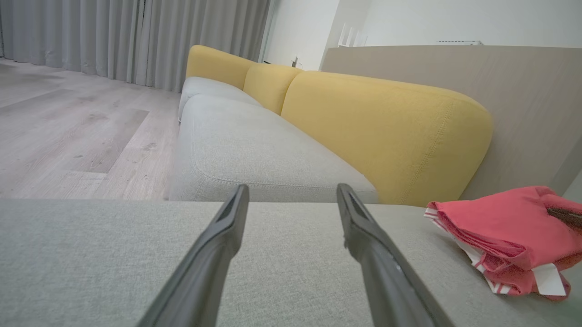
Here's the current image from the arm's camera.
- What's the range from the camera to the spot at pixel column 70, row 113?
- About 4.5 ft
- Which of the spot at pixel column 306, row 274 and the spot at pixel column 381, row 71 is at the front, depth-wise?
- The spot at pixel column 306, row 274
- Camera distance of the spot at pixel column 350, row 158?
- About 2.9 ft
